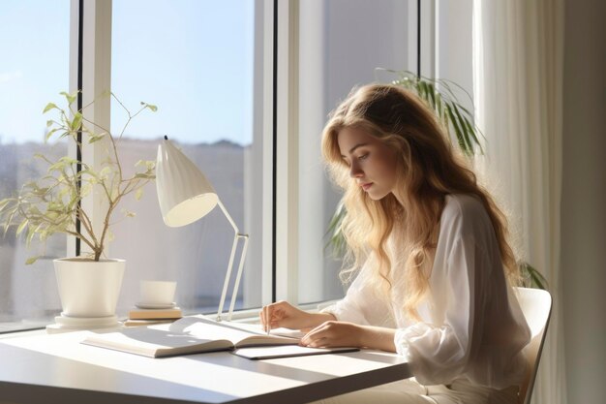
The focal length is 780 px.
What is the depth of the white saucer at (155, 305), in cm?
196.6
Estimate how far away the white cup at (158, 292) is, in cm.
197.0
